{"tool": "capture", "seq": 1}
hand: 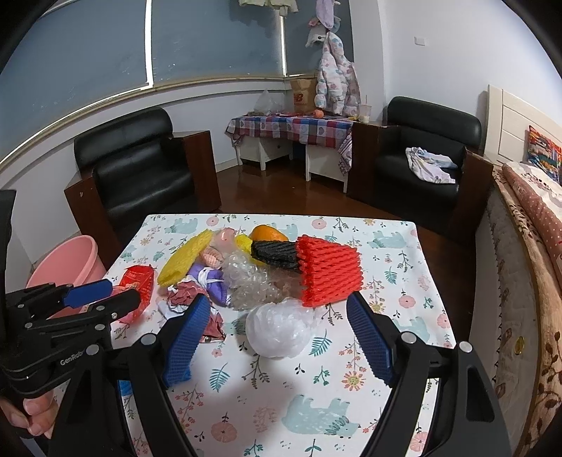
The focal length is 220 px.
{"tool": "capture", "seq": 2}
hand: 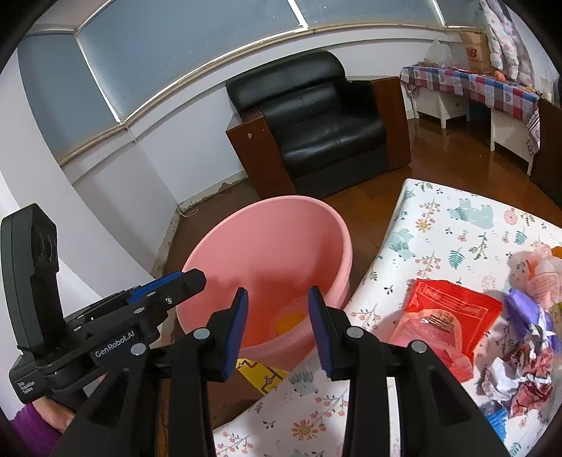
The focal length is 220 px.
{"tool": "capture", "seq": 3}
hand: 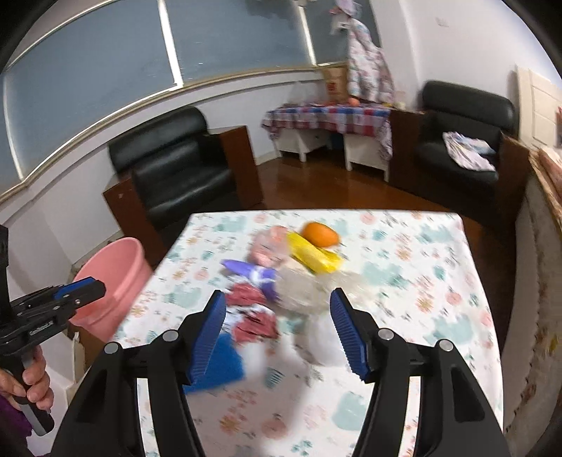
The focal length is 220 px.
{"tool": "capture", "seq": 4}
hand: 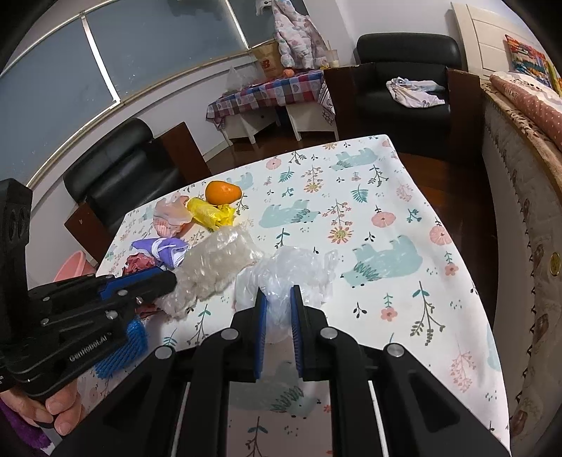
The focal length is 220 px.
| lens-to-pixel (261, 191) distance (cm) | 27 |
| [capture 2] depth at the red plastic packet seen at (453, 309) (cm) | 13 |
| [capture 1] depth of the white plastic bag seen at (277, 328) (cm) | 16 |
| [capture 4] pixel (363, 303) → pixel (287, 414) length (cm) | 9 |
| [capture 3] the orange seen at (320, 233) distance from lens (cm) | 30 |
